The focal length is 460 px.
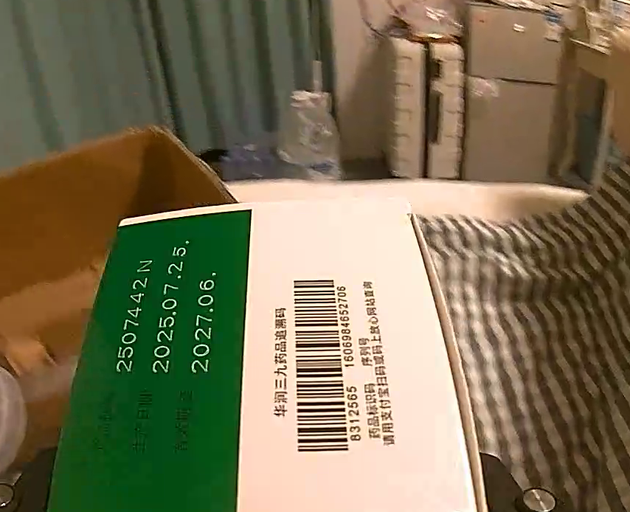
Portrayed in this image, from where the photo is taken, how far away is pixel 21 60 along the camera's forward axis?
1.081 m

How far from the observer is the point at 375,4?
70.04 inches

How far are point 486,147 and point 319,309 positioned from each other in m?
1.810

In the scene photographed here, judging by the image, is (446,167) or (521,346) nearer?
(521,346)

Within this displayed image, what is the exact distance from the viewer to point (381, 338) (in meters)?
0.094

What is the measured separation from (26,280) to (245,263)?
0.422 meters

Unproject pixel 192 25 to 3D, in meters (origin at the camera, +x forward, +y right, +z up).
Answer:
(1.897, -0.547, 1.099)

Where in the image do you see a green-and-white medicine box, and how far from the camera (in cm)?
[270,401], 8.4 cm

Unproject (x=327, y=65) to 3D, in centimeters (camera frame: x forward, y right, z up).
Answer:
(195.6, 7.3, 87.2)

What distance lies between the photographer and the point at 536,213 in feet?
1.781

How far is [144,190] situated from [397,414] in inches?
16.91

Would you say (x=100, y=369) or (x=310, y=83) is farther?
(x=310, y=83)

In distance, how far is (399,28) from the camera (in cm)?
169.4

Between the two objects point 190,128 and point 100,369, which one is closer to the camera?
point 100,369

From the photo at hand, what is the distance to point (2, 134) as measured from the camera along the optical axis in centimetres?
103.6

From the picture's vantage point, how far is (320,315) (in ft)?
0.319

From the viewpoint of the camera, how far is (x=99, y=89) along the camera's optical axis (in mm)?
1649

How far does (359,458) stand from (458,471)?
1.9 centimetres
